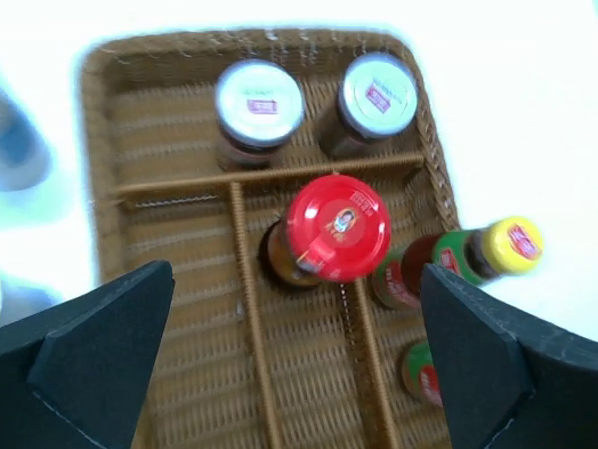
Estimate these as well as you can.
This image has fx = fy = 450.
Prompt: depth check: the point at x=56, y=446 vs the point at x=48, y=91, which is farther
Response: point at x=48, y=91

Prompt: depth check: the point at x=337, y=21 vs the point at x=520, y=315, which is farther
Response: point at x=337, y=21

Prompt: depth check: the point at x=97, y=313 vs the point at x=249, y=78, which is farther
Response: point at x=249, y=78

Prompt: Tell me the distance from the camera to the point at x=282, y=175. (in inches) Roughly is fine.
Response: 14

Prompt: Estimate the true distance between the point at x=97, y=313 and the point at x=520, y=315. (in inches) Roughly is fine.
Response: 4

